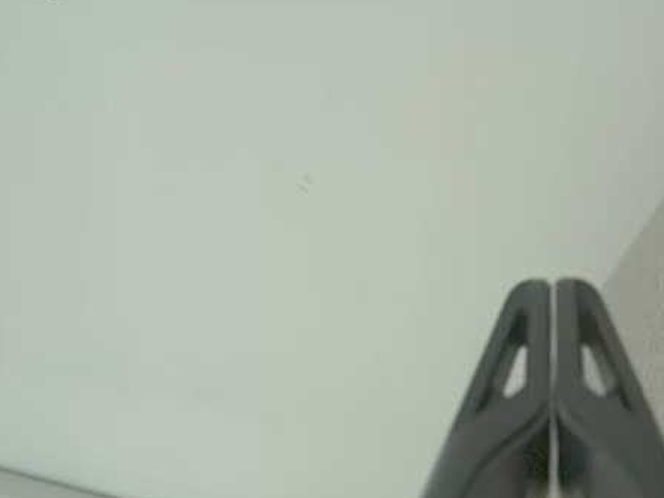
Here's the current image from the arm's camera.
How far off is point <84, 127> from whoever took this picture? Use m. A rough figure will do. Around 0.77 m.
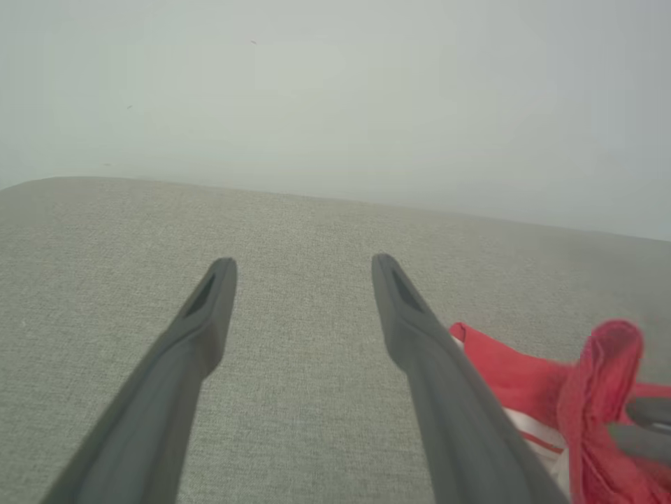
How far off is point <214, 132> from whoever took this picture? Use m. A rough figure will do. Around 0.58 m.
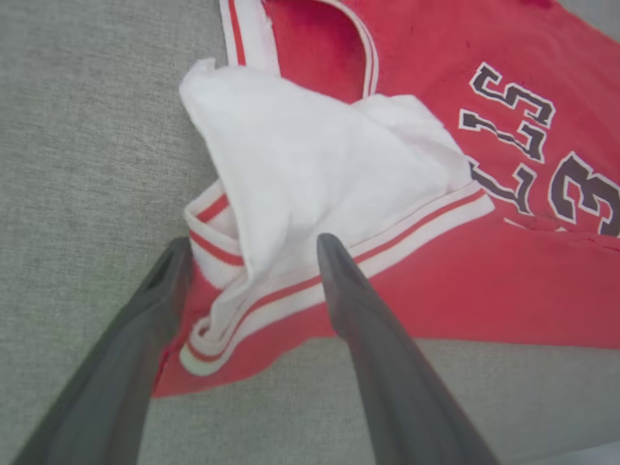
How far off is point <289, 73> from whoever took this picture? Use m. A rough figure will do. Around 0.15 m.
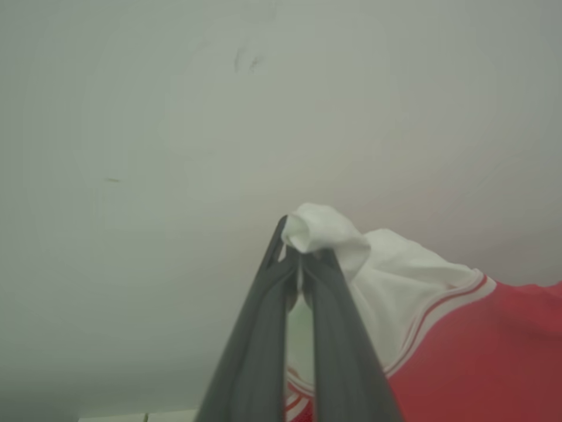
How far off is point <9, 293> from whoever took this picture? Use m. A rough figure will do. Around 0.31 m.
